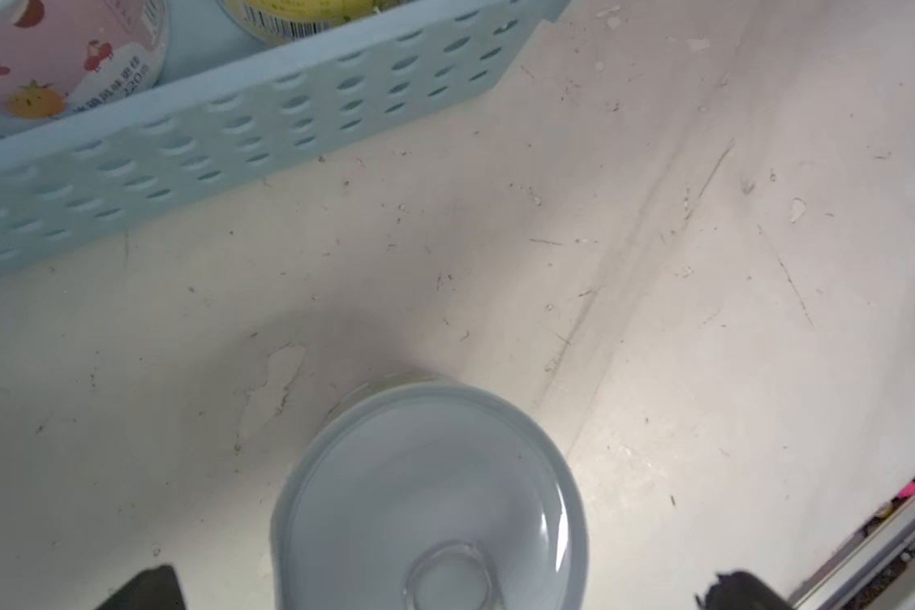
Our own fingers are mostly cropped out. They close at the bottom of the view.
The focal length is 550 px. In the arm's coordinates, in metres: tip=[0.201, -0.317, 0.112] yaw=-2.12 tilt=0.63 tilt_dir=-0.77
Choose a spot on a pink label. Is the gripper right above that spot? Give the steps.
Pink label: at (71, 48)
Spot straight below the gripper: (427, 544)
Gap right in the picture ≈ -0.094 m
Gap up in the picture ≈ 0.117 m
Picture right, in the arm's axes = (cos(yaw), sin(yaw)) = (cos(-2.12), sin(-2.12)) = (-0.522, -0.853)
Picture up, in the arm's axes = (-sin(yaw), cos(yaw)) = (0.853, -0.522)
Move = gap right * picture right + gap up * picture up = -0.094 * (-0.522, -0.853) + 0.117 * (0.853, -0.522) = (0.149, 0.019) m
New position = tip + move = (0.201, -0.317) + (0.149, 0.019) = (0.350, -0.298) m
Distance to move = sqrt(0.149^2 + 0.019^2) = 0.150 m
Lined up (within 0.02 m)? 0.150 >= 0.02, so no
